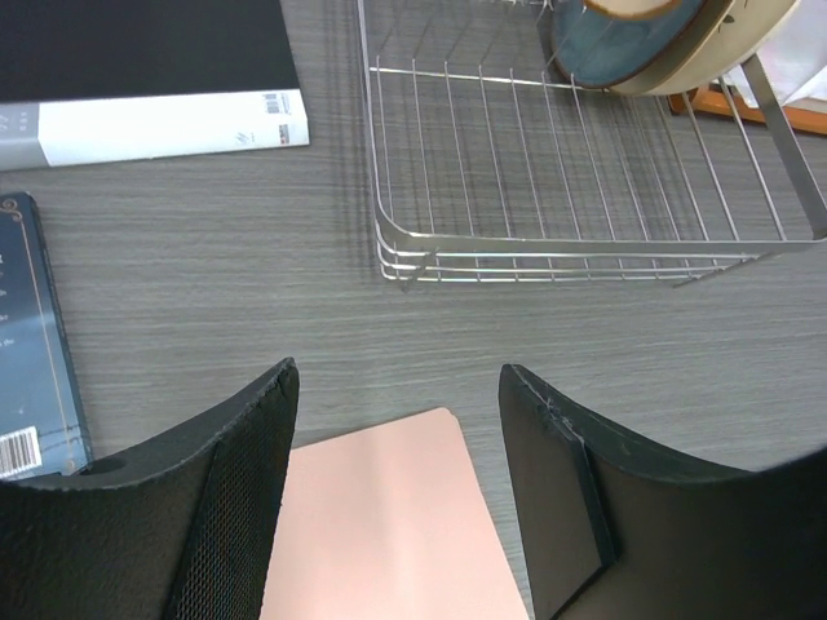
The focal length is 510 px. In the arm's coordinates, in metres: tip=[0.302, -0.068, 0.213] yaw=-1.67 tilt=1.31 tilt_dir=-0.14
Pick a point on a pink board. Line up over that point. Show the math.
Pink board: pixel (385, 535)
Going straight down, the gripper lands at: (355, 465)
Gap right in the image: about 0.020 m
Gap up in the image: about -0.040 m
Image right, in the arm's axes = (cos(yaw), sin(yaw)) = (cos(-1.67), sin(-1.67)) = (-0.099, -0.995)
Image up, in the arm's axes = (-sin(yaw), cos(yaw)) = (0.995, -0.099)
Move = gap right * image right + gap up * image up = 0.020 * (-0.099, -0.995) + (-0.040) * (0.995, -0.099) = (-0.042, -0.016) m
New position = tip + move = (0.302, -0.068) + (-0.042, -0.016) = (0.260, -0.084) m
Length of the move = sqrt((-0.042)^2 + (-0.016)^2) = 0.045 m
Lined up before the move (within 0.02 m)? 0.045 >= 0.02, so no
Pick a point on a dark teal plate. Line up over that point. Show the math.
Dark teal plate: pixel (601, 51)
Going straight down, the gripper lands at: (355, 465)
Gap right in the image: about 0.193 m
Gap up in the image: about 0.346 m
Image right, in the arm's axes = (cos(yaw), sin(yaw)) = (cos(-1.67), sin(-1.67)) = (-0.099, -0.995)
Image up, in the arm's axes = (-sin(yaw), cos(yaw)) = (0.995, -0.099)
Move = gap right * image right + gap up * image up = 0.193 * (-0.099, -0.995) + 0.346 * (0.995, -0.099) = (0.325, -0.226) m
New position = tip + move = (0.302, -0.068) + (0.325, -0.226) = (0.627, -0.294) m
Length of the move = sqrt(0.325^2 + (-0.226)^2) = 0.396 m
Lined up before the move (within 0.02 m)? 0.396 >= 0.02, so no
